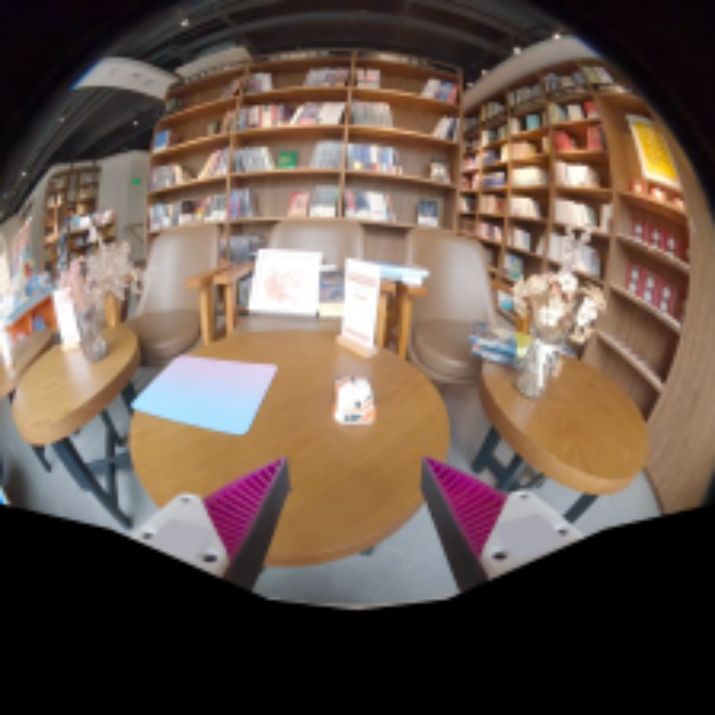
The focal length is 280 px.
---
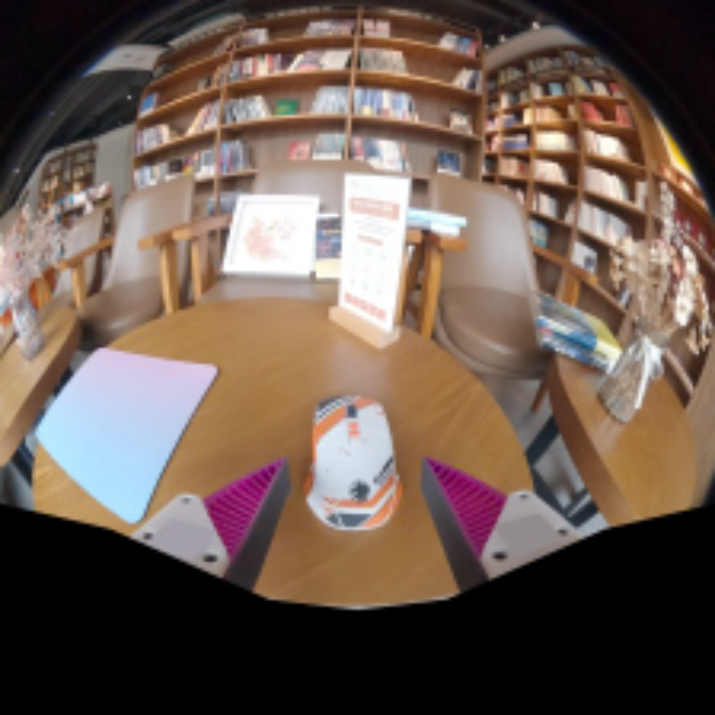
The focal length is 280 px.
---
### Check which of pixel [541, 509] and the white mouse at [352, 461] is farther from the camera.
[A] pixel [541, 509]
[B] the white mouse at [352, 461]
B

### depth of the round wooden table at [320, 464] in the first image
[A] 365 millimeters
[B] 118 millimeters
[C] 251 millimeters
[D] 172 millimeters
A

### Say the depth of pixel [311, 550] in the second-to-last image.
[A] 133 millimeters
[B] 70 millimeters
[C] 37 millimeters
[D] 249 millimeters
D

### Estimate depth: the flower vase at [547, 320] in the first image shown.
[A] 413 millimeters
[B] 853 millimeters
A

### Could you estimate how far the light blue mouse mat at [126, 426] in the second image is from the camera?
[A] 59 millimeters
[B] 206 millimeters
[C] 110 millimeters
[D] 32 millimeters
B

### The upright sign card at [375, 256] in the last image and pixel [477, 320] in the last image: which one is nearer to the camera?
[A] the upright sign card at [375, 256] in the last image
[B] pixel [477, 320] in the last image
A

